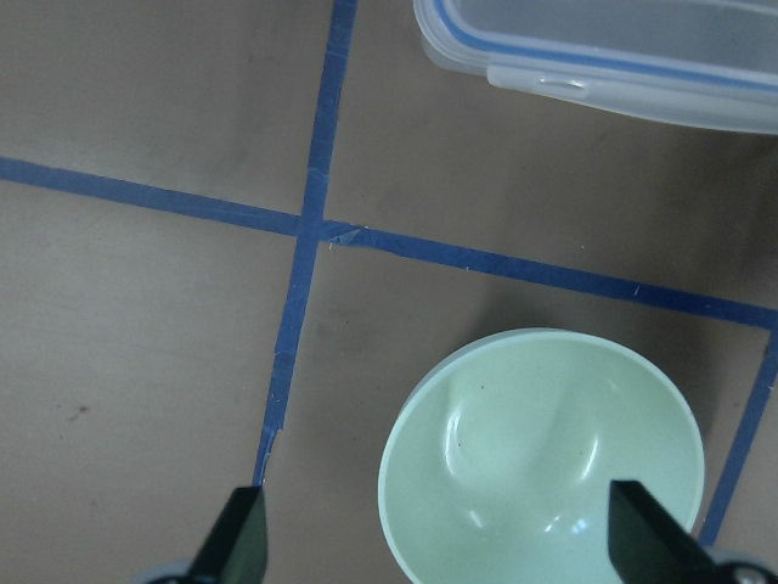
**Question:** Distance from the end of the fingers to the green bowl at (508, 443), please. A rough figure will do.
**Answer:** 5 inches

